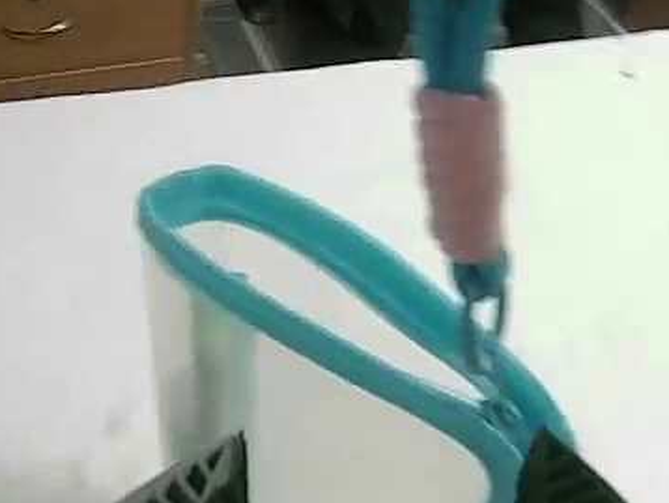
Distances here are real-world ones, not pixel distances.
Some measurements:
I'm wondering how far the point at <645, 55> is from the point at <404, 114>.
8.0 inches.
How much larger is the depth of the point at <645, 55> than that of the point at <404, 114>?
3.5 inches.
please estimate depth for the point at <232, 240>
17.7 inches.
Depth to the point at <598, 27>, please.
64.7 inches.
distance from camera to the point at <27, 180>?
17.6 inches.
Depth reading at the point at <570, 208>?
20.1 inches.
What is the distance between the camera and the point at <193, 113>?
19.7 inches.
Estimate the distance that separates the point at <27, 180> and the point at <193, 113>.
4.2 inches.
